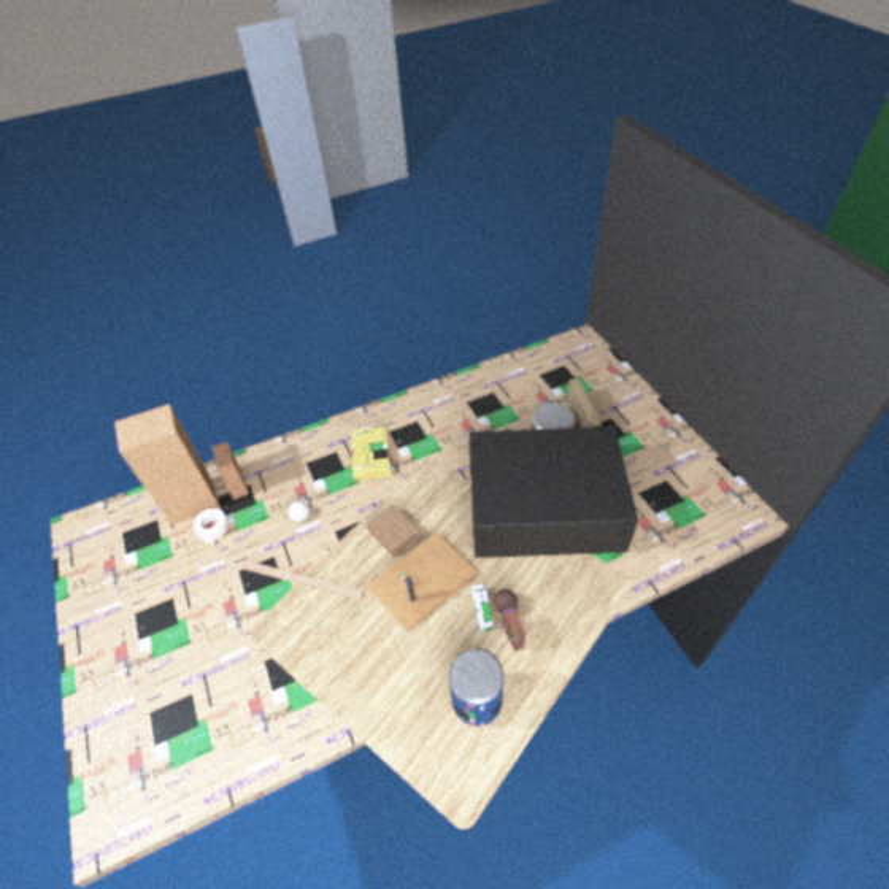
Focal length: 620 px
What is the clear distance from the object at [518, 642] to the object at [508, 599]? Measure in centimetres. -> 0.8 centimeters.
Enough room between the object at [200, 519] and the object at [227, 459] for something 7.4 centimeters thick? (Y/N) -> N.
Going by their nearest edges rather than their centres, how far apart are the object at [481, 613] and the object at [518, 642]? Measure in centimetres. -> 1.5 centimeters.
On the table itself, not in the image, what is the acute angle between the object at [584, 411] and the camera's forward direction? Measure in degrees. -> 9°.
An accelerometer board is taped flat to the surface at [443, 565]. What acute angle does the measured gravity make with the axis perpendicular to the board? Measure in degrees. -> 0°.
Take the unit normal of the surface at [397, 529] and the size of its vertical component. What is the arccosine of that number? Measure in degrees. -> 0°.
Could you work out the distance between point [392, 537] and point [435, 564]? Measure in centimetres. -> 8.9 centimeters.
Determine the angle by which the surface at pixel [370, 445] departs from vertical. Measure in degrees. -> 90°.
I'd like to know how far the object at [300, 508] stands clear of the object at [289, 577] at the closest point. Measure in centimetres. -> 9.4 centimeters.
